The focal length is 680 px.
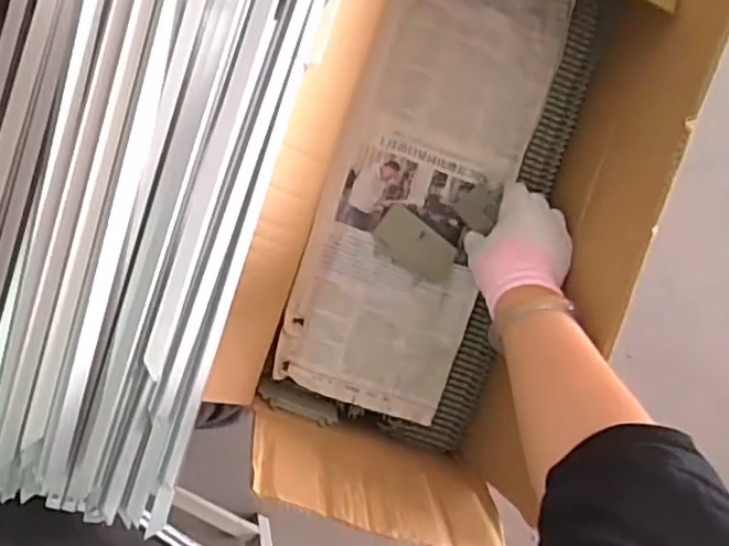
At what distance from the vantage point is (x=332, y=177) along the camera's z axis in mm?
676

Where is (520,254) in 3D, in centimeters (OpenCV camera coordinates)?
(13.8, -1.6, 63.3)

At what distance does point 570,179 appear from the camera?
726 millimetres

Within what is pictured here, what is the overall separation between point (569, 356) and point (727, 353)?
3.209 feet

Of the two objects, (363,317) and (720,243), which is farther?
(720,243)

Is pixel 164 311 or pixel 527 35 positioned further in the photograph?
pixel 527 35

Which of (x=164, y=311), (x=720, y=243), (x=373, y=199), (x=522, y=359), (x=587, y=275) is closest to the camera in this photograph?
(x=164, y=311)

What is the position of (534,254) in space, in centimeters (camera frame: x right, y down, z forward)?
(15.2, -1.6, 63.6)

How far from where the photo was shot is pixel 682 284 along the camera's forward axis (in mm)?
1388

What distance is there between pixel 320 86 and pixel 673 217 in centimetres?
98.3

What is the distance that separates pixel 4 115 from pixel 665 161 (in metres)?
0.486

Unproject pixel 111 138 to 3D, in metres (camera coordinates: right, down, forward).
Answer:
(-0.149, -0.078, 0.386)

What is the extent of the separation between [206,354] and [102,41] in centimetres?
19.9

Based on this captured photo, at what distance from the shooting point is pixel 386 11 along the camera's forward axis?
2.242 ft

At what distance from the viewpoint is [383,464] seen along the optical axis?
2.091 ft

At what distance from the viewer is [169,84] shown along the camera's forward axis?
1.275ft

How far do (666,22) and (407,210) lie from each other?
0.929 ft

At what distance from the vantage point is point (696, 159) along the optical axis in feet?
4.193

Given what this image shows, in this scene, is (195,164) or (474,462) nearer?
(195,164)

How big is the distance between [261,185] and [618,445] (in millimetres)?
264

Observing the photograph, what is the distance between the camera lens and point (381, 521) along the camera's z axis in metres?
0.550

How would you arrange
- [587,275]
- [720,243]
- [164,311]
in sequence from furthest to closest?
1. [720,243]
2. [587,275]
3. [164,311]

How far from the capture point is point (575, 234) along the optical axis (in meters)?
0.681
